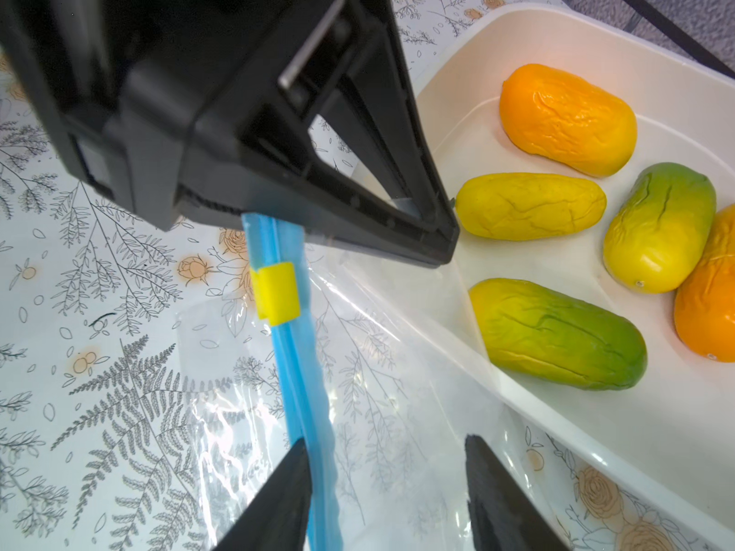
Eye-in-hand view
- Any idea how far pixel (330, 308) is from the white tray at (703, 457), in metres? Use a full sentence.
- As the crow flies, pixel (330, 308) to the white tray at (703, 457) is 0.265 metres.
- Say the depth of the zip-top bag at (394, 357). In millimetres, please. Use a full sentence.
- In camera coordinates, the zip-top bag at (394, 357) has a depth of 212 millimetres.
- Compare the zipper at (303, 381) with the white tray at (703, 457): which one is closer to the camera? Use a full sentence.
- Of the white tray at (703, 457) and the zipper at (303, 381), the one nearer the lens is the zipper.
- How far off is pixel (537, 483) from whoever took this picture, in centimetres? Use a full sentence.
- In this image, the depth of pixel (537, 483) is roughly 18.5 centimetres.
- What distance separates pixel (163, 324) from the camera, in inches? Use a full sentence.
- From the lens, pixel (163, 324) is about 8.6 inches away.
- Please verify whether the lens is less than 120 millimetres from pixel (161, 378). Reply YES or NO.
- NO.
